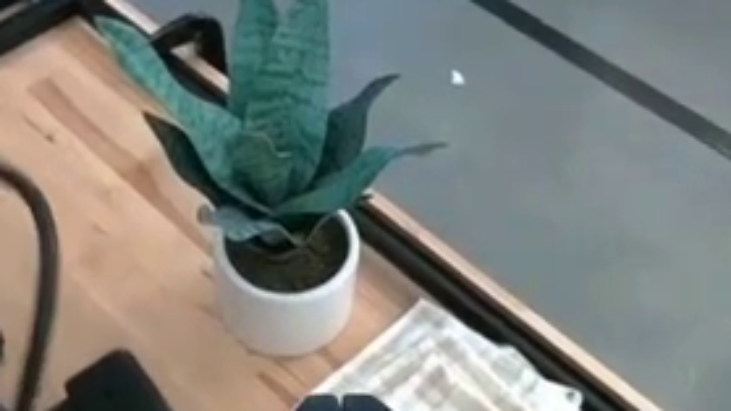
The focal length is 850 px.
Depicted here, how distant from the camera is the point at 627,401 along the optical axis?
1.916ft

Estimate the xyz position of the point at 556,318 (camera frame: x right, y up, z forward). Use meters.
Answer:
(0.364, -0.220, 1.681)

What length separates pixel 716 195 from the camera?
75.67 inches

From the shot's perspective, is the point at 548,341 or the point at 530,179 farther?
the point at 530,179

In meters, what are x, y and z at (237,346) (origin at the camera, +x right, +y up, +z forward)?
(-0.092, -0.101, 0.598)

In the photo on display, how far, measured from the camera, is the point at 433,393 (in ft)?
1.85

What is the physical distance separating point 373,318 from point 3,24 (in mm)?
450

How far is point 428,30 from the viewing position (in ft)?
7.29

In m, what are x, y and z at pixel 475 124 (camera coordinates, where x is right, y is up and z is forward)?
(0.244, 0.180, 2.012)

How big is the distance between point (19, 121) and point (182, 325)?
25.8 cm

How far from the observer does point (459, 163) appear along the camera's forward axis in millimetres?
1929

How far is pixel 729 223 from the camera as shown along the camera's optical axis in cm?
187.0

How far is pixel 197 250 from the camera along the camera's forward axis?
2.133ft

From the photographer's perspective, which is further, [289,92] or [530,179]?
[530,179]

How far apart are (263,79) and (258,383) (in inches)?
8.16

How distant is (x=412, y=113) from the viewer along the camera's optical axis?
202.7 centimetres

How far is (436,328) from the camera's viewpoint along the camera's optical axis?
60.5cm

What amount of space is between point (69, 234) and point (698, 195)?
1.58 metres

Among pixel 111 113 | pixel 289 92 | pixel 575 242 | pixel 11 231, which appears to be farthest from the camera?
pixel 575 242

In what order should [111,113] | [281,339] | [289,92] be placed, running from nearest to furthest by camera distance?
1. [289,92]
2. [281,339]
3. [111,113]

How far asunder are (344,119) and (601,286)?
1321mm

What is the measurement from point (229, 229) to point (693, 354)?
140.3 centimetres
